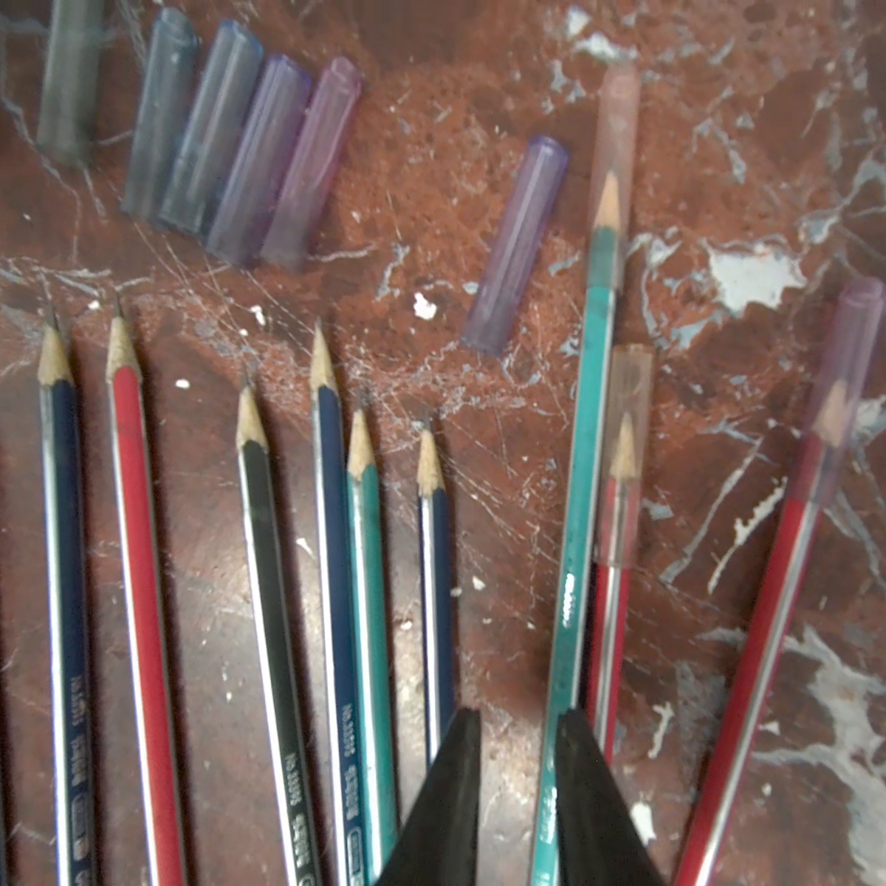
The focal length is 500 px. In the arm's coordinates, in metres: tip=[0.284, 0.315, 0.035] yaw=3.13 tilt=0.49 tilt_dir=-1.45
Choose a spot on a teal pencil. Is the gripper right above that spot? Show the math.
Teal pencil: at (365, 500)
Spot straight below the gripper: (527, 672)
Gap right in the image ≈ -0.037 m
Gap up in the image ≈ 0.039 m
Image right, in the arm's axes = (cos(yaw), sin(yaw)) = (cos(3.13), sin(3.13)) = (-1.000, 0.012)
Image up, in the arm's axes = (-sin(yaw), cos(yaw)) = (-0.012, -1.000)
Move = gap right * image right + gap up * image up = -0.037 * (-1.000, 0.012) + 0.039 * (-0.012, -1.000) = (0.037, -0.039) m
Target = tip + move = (0.284, 0.315) + (0.037, -0.039) = (0.321, 0.276) m
Distance to move = sqrt(0.037^2 + (-0.039)^2) = 0.054 m
Lined up (within 0.02 m)? 0.054 >= 0.02, so no
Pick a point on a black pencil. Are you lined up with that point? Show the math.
Black pencil: at (257, 481)
Spot straight below the gripper: (527, 672)
Gap right in the image ≈ -0.065 m
Gap up in the image ≈ 0.043 m
Image right, in the arm's axes = (cos(yaw), sin(yaw)) = (cos(3.13), sin(3.13)) = (-1.000, 0.012)
Image up, in the arm's axes = (-sin(yaw), cos(yaw)) = (-0.012, -1.000)
Move = gap right * image right + gap up * image up = -0.065 * (-1.000, 0.012) + 0.043 * (-0.012, -1.000) = (0.064, -0.044) m
Target = tip + move = (0.284, 0.315) + (0.064, -0.044) = (0.348, 0.271) m
Distance to move = sqrt(0.064^2 + (-0.044)^2) = 0.078 m
Lined up (within 0.02 m)? 0.078 >= 0.02, so no
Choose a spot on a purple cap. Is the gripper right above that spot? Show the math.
Purple cap: at (542, 167)
Spot straight below the gripper: (527, 672)
Gap right in the image ≈ 0.004 m
Gap up in the image ≈ 0.111 m
Image right, in the arm's axes = (cos(yaw), sin(yaw)) = (cos(3.13), sin(3.13)) = (-1.000, 0.012)
Image up, in the arm's axes = (-sin(yaw), cos(yaw)) = (-0.012, -1.000)
Move = gap right * image right + gap up * image up = 0.004 * (-1.000, 0.012) + 0.111 * (-0.012, -1.000) = (-0.005, -0.111) m
Target = tip + move = (0.284, 0.315) + (-0.005, -0.111) = (0.279, 0.204) m
Distance to move = sqrt((-0.005)^2 + (-0.111)^2) = 0.111 m
Lined up (within 0.02 m)? 0.111 >= 0.02, so no
